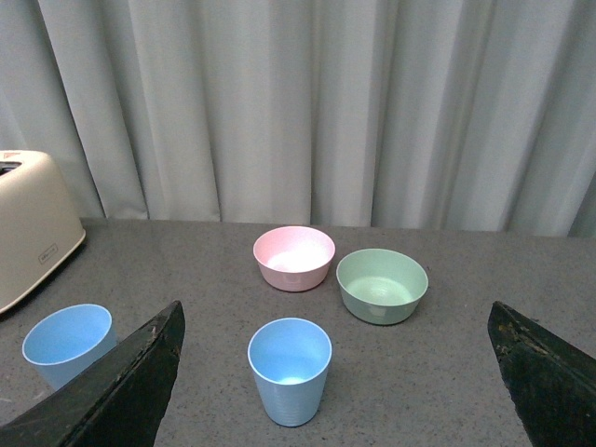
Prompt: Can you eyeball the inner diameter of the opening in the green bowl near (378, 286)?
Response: 114mm.

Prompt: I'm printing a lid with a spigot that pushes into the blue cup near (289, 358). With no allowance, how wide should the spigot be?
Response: 74mm.

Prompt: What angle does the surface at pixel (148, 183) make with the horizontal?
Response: 89°.

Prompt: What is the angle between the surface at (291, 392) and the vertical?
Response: 5°.

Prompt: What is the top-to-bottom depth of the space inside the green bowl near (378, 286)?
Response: 45mm.

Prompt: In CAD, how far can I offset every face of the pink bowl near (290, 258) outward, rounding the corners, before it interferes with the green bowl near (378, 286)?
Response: 11mm.

